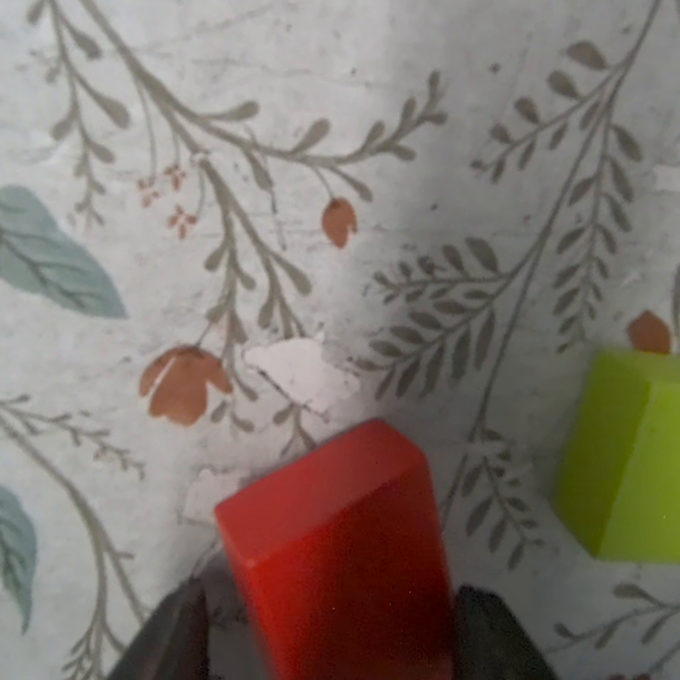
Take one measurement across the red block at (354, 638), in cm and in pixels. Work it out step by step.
Physical size: about 2.8 cm
Opposite edges: (268, 667), (450, 608)
Size in pixels = sqrt((450 - 268)^2 + (667 - 608)^2) = 191 px
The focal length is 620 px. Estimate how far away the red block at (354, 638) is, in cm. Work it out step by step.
Distance from the camera = focal length * physical size / size in pixels = 620 * 2.8 / 191 = 9.1 cm
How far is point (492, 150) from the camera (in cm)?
9.5
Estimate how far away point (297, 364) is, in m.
0.097
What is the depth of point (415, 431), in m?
0.105
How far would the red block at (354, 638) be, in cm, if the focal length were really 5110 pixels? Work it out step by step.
Distance from the camera = focal length * physical size / size in pixels = 5110 * 2.8 / 191 = 74.9 cm
